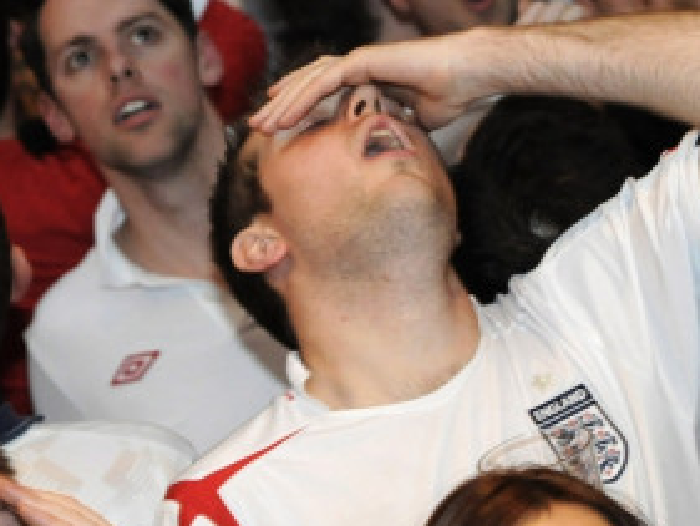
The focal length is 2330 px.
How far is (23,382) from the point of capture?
427cm

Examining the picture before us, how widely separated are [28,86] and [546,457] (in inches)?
94.6

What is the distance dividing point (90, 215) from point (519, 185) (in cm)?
136

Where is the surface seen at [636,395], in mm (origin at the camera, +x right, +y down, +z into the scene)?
(359, 166, 2915)

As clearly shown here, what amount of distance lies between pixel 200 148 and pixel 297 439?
128cm

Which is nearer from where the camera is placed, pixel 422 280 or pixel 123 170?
pixel 422 280

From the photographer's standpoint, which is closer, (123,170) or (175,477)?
(175,477)

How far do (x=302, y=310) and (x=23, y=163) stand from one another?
1.56 m

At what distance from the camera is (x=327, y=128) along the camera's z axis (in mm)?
3170

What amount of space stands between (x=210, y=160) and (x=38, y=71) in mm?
385

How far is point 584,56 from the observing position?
310cm

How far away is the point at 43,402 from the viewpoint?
13.0 feet

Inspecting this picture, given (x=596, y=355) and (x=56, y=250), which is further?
(x=56, y=250)

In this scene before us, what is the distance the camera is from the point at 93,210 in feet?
14.8

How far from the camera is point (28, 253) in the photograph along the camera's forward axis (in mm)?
4460

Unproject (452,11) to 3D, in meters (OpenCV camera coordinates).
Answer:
(0.19, -0.48, 4.44)

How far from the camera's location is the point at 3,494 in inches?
108

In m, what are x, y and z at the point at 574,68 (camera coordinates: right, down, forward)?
(0.30, -0.26, 3.11)

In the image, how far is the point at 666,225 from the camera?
297 cm

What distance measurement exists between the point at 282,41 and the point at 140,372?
4.59ft

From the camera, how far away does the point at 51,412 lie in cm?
394
